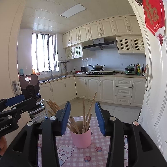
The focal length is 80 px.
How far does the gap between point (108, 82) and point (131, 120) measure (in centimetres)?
99.9

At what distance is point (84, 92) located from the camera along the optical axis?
2276 mm

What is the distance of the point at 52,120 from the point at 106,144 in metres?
0.32

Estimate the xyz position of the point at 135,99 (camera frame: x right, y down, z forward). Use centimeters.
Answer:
(116.5, 36.5, 149.5)

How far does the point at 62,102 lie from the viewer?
6.574ft

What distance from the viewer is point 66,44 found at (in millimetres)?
2461

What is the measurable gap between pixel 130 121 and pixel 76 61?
2.53m

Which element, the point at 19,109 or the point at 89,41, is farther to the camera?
the point at 89,41

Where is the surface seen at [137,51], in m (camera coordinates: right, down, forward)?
(1.262, -0.761, 1.440)

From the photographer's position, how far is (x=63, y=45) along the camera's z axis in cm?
256.1

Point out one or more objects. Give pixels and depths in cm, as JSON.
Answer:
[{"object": "dark appliance", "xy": [29, 86], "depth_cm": 74.7}]

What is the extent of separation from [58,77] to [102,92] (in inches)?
48.04

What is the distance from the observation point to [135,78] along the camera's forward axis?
1.41 m

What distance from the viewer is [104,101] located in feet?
6.50

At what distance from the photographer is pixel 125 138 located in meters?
0.26

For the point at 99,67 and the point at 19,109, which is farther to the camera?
the point at 99,67

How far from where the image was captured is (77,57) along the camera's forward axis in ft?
8.45

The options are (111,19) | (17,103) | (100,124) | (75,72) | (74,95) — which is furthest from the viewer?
(75,72)
